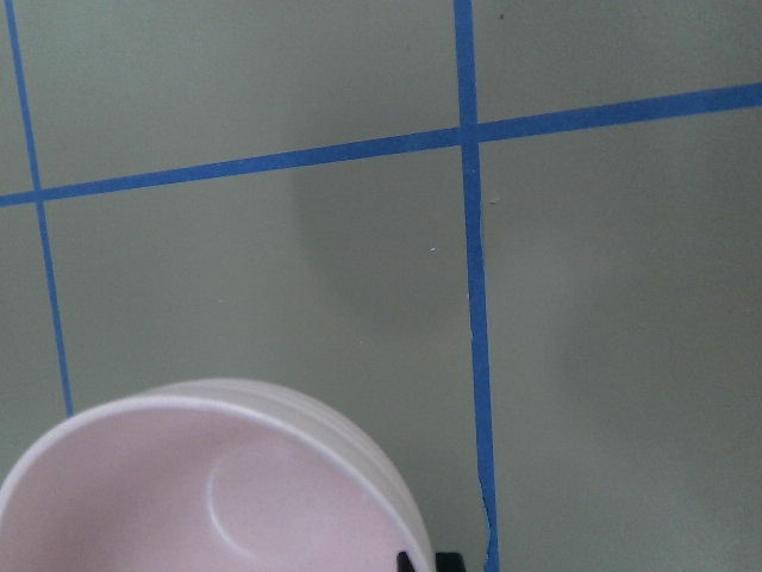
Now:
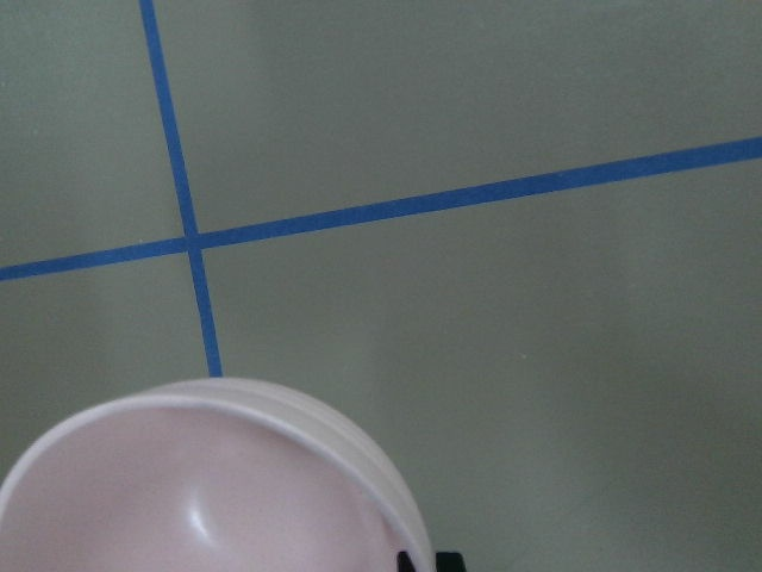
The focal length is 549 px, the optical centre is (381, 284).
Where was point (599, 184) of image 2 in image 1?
[261, 171]
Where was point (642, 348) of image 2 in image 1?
[286, 299]
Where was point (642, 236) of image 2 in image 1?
[286, 213]
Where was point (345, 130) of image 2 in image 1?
[118, 118]
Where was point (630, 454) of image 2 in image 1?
[280, 379]
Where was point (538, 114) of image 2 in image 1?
[226, 115]
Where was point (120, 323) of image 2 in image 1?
[1, 251]
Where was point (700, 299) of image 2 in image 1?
[320, 265]
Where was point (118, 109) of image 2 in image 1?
out of view
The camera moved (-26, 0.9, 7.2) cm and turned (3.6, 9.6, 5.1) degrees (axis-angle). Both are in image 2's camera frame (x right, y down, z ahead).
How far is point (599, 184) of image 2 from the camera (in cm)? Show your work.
In image 1: (261, 171)
Lens distortion: small
Without the rotation = (261, 171) rotated by (-3.6, -9.6, -5.1) degrees = (153, 217)
Disparity in x = 153 - 599 = -446 px
Pixels from centre = 153 - 381 = -228 px
Depth = (focal length × move right - pixels from centre × move ahead) / disparity = (549 × (-26) - (-228) × 7.2) / (-446) = (-14274 - (-1641.6)) / (-446) = -12632.4 / (-446) = 28.3 cm
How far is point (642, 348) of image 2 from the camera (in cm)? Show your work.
In image 1: (286, 299)
Lens distortion: small
Without the rotation = (286, 299) rotated by (-3.6, -9.6, -5.1) degrees = (190, 348)
Disparity in x = 190 - 642 = -452 px
Pixels from centre = 190 - 381 = -191 px
Depth = (focal length × move right - pixels from centre × move ahead) / disparity = (549 × (-26) - (-191) × 7.2) / (-452) = (-14274 - (-1375.2)) / (-452) = -12898.8 / (-452) = 28.5 cm
